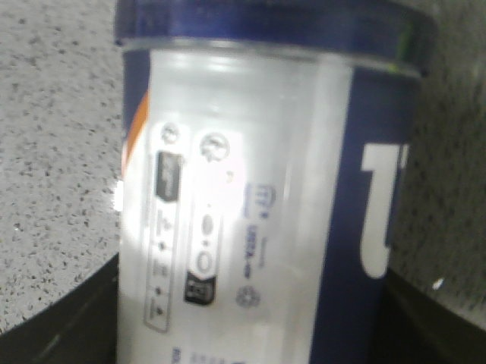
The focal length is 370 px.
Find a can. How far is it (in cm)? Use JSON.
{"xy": [269, 109], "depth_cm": 6.8}
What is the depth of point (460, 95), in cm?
13.7
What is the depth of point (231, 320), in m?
0.074
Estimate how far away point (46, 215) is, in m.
0.174
